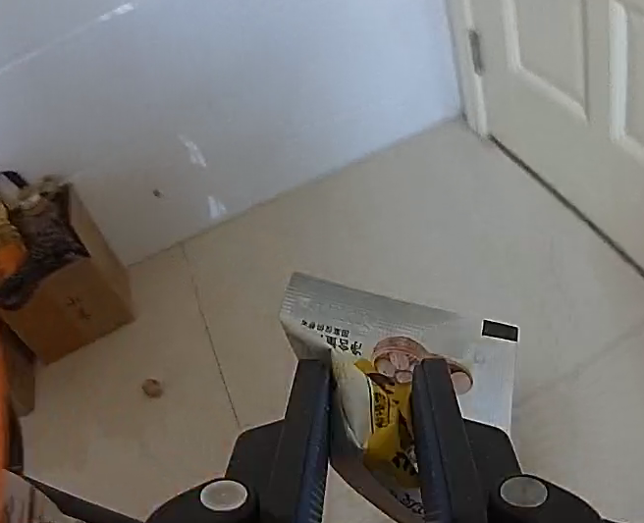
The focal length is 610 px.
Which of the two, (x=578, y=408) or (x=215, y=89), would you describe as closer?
(x=578, y=408)

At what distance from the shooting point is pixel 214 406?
1.157 m

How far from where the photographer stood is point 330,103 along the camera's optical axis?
4.724 ft

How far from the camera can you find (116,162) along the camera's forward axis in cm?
132.7

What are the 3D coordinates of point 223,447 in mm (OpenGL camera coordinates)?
(-186, -348, -1086)

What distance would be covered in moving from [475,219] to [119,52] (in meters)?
0.864

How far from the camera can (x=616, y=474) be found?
0.856 metres

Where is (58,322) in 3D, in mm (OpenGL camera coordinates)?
(-600, -143, -1286)

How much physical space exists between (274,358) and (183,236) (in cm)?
48.0

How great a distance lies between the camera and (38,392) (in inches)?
50.99

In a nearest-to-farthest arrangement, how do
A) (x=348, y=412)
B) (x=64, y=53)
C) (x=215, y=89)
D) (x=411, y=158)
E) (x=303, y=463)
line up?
(x=303, y=463), (x=348, y=412), (x=64, y=53), (x=215, y=89), (x=411, y=158)

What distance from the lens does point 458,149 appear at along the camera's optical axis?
1.519m

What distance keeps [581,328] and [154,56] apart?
3.380ft

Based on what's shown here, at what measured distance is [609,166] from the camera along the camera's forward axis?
106.7cm

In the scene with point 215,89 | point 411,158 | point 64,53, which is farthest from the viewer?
point 411,158

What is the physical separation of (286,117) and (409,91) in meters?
0.331

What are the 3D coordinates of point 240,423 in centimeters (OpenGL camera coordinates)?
(-15.7, -30.6, -111.4)

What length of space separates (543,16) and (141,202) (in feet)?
3.251

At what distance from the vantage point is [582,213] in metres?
1.245

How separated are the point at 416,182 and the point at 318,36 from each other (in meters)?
0.429

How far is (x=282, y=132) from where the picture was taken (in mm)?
1441

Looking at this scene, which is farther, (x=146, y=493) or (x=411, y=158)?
(x=411, y=158)
